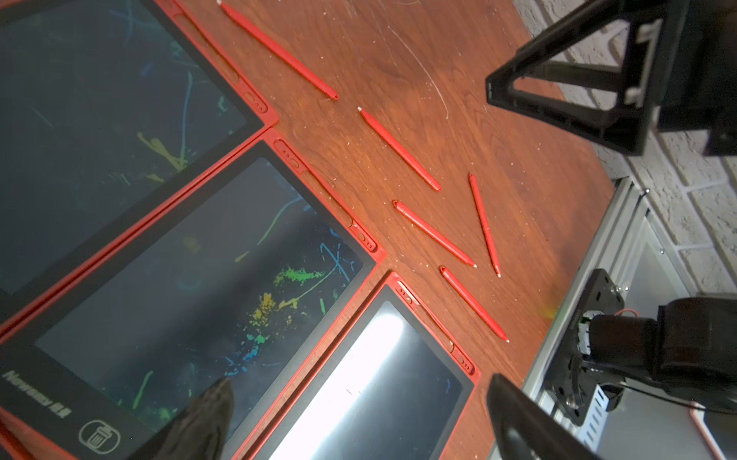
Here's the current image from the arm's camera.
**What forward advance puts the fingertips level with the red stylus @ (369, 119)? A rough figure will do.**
~8 in

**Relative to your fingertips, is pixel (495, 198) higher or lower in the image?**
Higher

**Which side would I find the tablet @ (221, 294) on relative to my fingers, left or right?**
Left

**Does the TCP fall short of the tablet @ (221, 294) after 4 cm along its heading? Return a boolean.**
True

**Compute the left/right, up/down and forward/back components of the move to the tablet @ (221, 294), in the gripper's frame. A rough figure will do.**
Left: 4 in, then down: 1 in, then forward: 3 in

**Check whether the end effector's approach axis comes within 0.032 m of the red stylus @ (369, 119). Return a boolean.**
False

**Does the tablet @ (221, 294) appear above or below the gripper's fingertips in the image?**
Above

